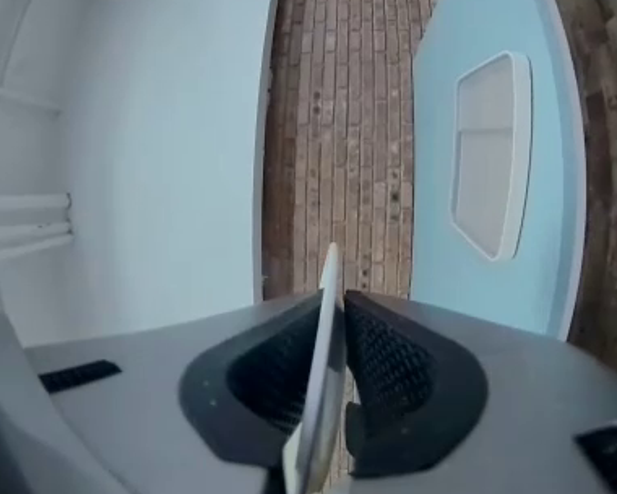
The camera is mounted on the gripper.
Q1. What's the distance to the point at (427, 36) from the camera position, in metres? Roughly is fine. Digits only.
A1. 0.59

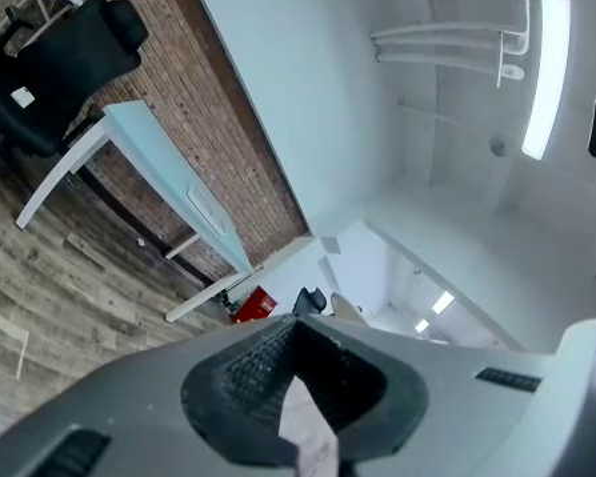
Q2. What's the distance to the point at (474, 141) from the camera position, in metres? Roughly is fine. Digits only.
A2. 1.73

